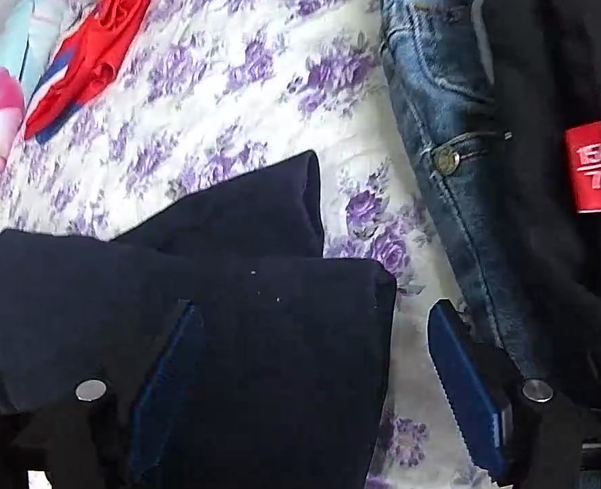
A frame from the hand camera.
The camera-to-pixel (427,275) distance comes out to 15 cm.
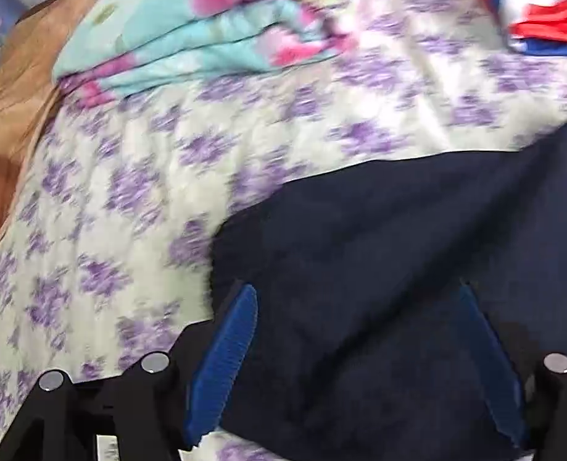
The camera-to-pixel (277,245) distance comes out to 23 cm.
